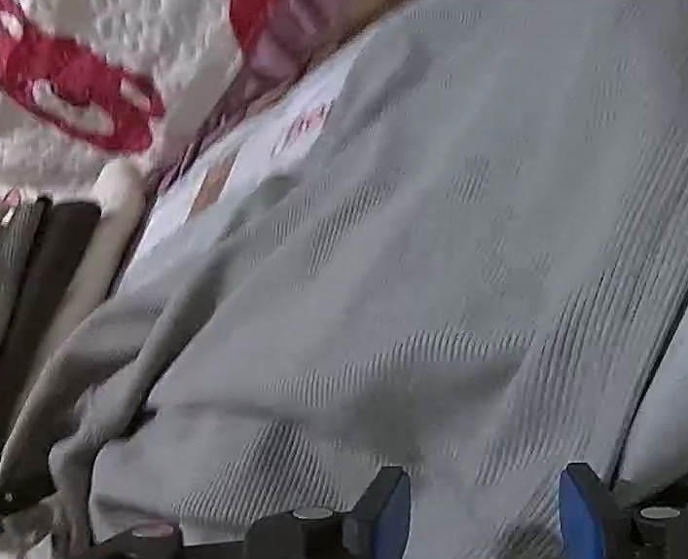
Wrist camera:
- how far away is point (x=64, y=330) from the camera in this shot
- Approximately 73.7 cm
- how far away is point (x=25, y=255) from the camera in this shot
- Approximately 72.6 cm
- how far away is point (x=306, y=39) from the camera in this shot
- Approximately 58.5 cm
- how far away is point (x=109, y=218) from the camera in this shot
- Approximately 78.9 cm
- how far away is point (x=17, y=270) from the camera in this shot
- Approximately 71.5 cm
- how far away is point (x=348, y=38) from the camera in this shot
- Approximately 57.1 cm
